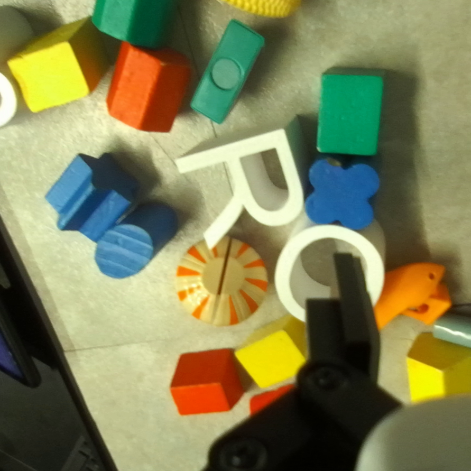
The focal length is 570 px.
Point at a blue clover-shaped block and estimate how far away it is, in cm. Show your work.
Pixel: (346, 182)
Endpoints: (313, 188), (373, 195)
Size in pixels = sqrt((373 - 313)^2 + (195 - 188)^2) = 60 px
Actual size ≈ 3.2 cm
Distance from the camera = focal length * actual size / size in pixels = 570 * 3.2 / 60 = 30.4 cm
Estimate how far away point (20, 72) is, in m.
0.308
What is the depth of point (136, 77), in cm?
29.7
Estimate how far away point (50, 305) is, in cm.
42.0
